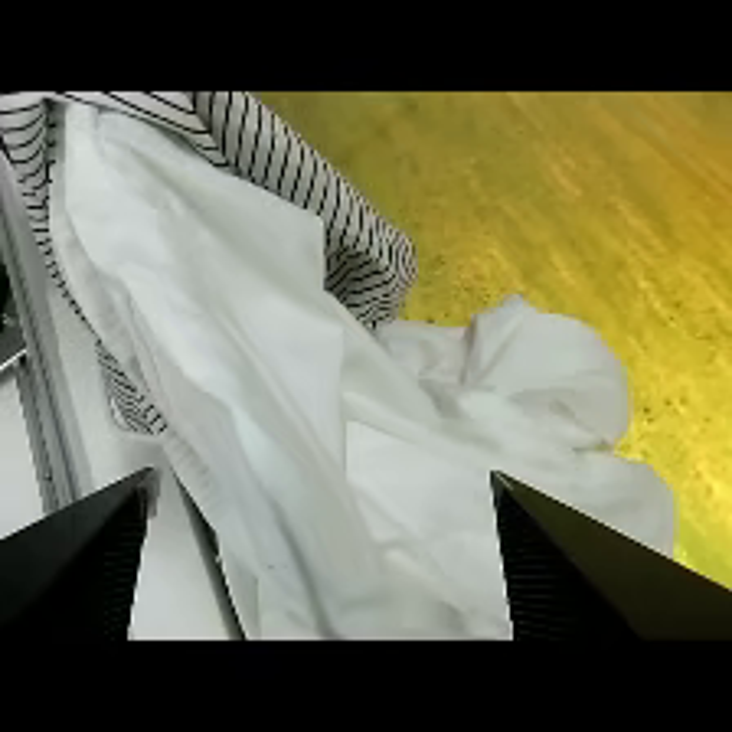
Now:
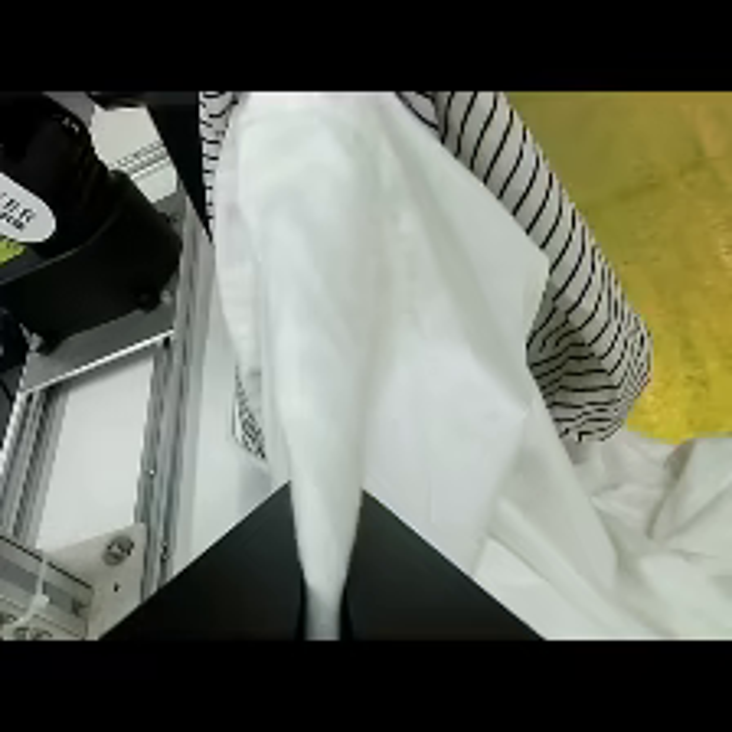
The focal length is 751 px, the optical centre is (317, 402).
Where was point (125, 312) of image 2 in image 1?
out of view
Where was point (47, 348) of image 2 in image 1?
out of view
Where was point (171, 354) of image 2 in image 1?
[30, 369]
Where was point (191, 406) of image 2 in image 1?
[66, 410]
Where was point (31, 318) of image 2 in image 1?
out of view
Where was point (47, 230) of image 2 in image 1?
out of view
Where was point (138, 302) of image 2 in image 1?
out of view
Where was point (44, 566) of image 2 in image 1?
out of view
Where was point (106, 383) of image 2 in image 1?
out of view
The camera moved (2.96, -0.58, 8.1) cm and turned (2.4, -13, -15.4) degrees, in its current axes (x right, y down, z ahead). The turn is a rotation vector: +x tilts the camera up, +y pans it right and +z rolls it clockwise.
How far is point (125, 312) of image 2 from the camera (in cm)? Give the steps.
In image 1: out of view, so can't triangulate
Depth: about 58.9 cm
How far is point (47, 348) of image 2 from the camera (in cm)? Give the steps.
In image 1: out of view, so can't triangulate
Depth: about 60.2 cm
